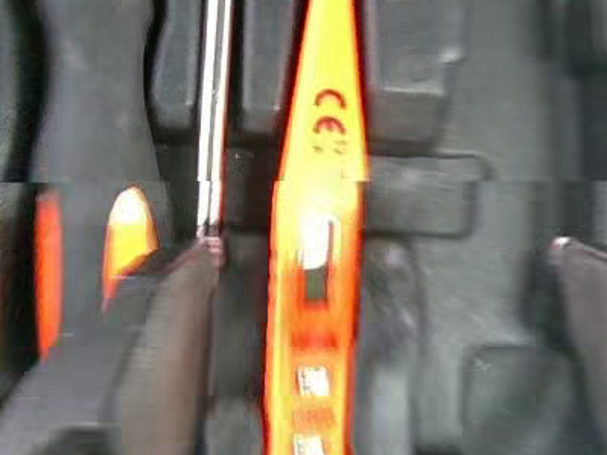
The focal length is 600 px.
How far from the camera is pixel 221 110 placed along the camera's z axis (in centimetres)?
11.5

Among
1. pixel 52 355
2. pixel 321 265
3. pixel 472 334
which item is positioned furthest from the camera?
pixel 472 334

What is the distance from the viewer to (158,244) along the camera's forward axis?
0.357ft

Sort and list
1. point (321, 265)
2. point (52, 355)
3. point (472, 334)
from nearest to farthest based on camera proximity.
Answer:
point (52, 355)
point (321, 265)
point (472, 334)

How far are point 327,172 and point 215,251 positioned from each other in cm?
2.6

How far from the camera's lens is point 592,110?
0.420ft

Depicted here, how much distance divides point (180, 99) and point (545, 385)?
0.10 meters

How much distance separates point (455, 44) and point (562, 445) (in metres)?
0.09

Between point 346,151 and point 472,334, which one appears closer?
point 346,151

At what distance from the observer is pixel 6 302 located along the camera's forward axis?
108 millimetres

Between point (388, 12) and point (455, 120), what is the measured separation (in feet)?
0.10

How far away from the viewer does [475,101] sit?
135 mm

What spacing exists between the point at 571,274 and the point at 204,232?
0.09 metres

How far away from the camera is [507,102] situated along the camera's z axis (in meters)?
0.14

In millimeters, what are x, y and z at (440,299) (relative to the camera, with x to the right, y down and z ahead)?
(31, 16, 134)

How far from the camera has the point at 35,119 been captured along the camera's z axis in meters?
0.11

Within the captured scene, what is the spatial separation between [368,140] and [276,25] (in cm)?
2.9

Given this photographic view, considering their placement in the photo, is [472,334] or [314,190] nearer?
[314,190]

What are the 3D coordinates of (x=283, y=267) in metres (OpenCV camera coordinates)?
(-0.004, 0.008, 0.114)

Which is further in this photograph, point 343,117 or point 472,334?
point 472,334

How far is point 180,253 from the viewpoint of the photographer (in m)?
0.11

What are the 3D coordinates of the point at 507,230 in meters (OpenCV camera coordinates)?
(0.047, 0.001, 0.136)

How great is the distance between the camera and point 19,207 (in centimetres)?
10.8
